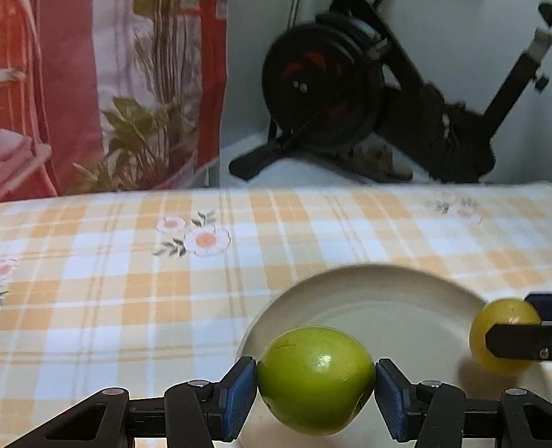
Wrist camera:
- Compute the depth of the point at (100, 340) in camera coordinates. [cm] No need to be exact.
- Around 23cm.
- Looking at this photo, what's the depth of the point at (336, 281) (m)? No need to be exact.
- Roughly 0.25m.
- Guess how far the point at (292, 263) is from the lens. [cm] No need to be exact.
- About 30cm from the camera.
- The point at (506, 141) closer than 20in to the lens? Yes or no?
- no
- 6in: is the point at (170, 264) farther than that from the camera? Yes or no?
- yes
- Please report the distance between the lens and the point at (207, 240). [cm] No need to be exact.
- Looks like 32cm.
